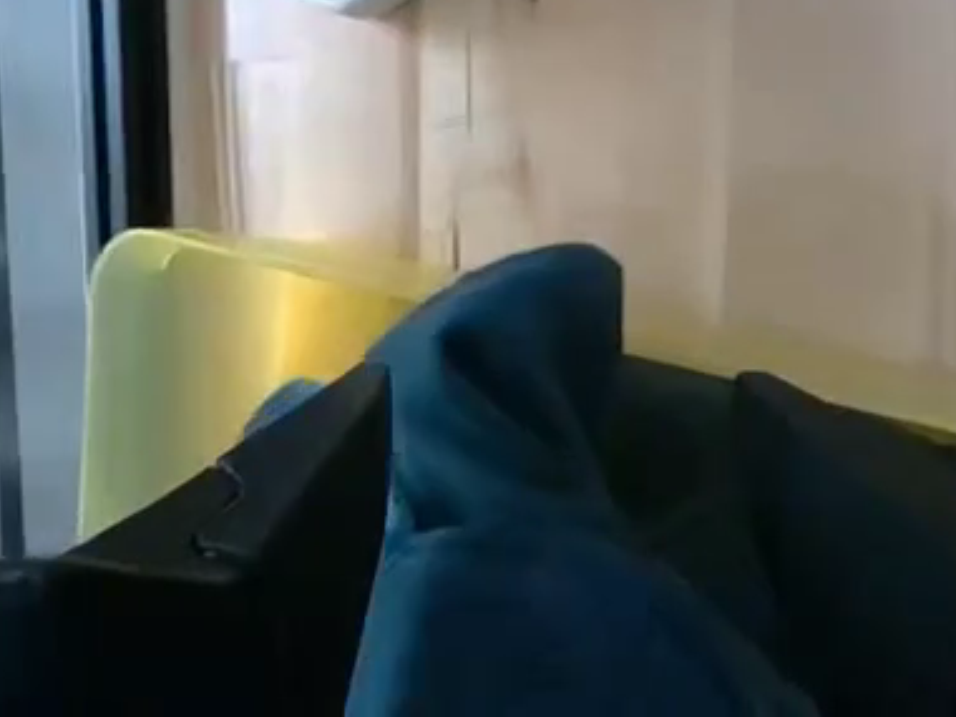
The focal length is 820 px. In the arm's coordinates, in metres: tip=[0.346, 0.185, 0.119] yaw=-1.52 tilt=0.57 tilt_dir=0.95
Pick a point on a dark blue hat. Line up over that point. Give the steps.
Dark blue hat: at (506, 355)
Where the gripper would land: (745, 344)
Error right in the picture ≈ -0.017 m
Error up in the picture ≈ 0.007 m
Picture right, in the arm's axes = (cos(yaw), sin(yaw)) = (cos(-1.52), sin(-1.52)) = (0.051, -0.999)
Picture up, in the arm's axes = (-sin(yaw), cos(yaw)) = (0.999, 0.051)
Move = error right × picture right + error up × picture up = -0.017 × (0.051, -0.999) + 0.007 × (0.999, 0.051) = (0.006, 0.017) m
New position = tip + move = (0.346, 0.185) + (0.006, 0.017) = (0.352, 0.202) m
Distance to move = √(0.006² + 0.017²) = 0.018 m
Lined up before moving (within 0.02 m)? 0.018 < 0.02, so yes
